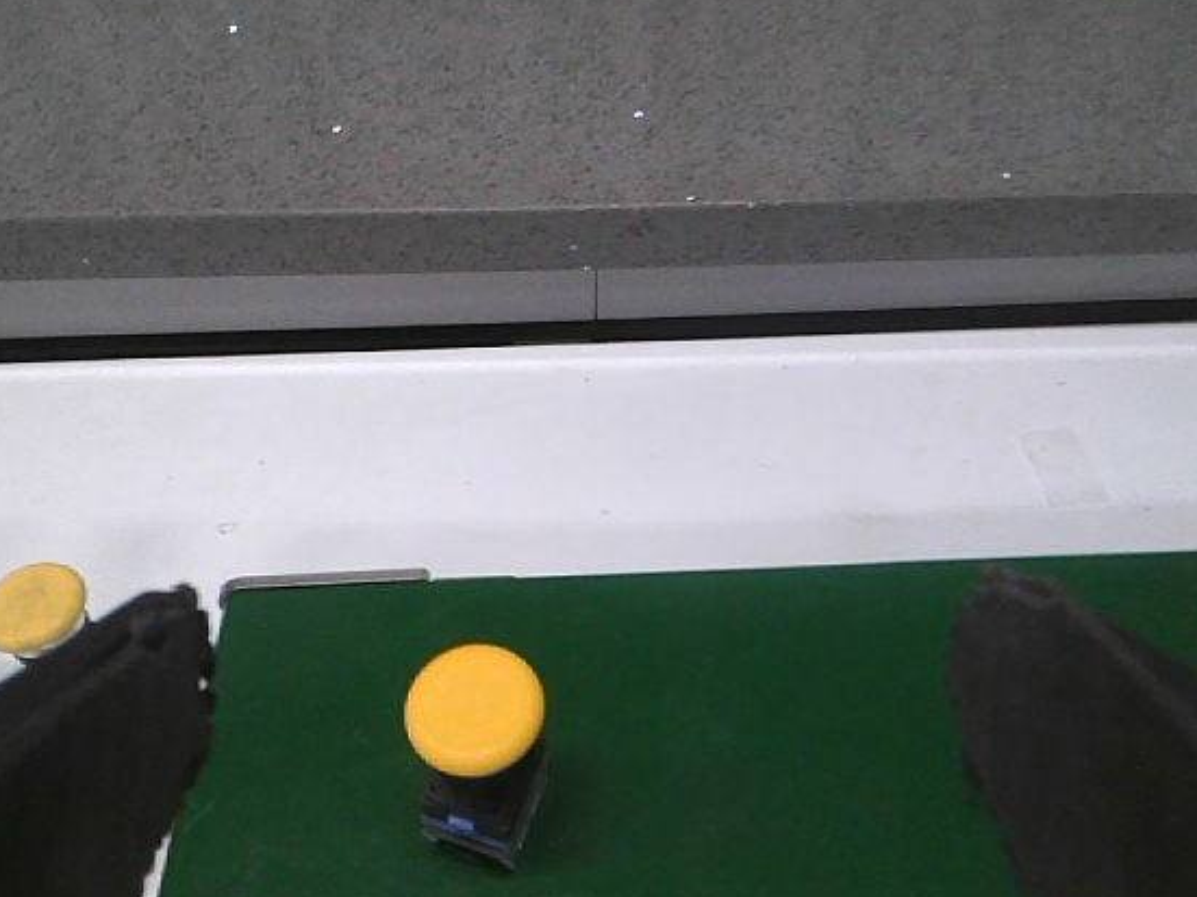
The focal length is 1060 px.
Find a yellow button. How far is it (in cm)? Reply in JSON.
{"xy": [476, 704], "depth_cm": 29.1}
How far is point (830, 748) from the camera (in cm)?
35.9
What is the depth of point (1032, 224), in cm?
52.9
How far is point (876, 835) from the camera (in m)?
0.34
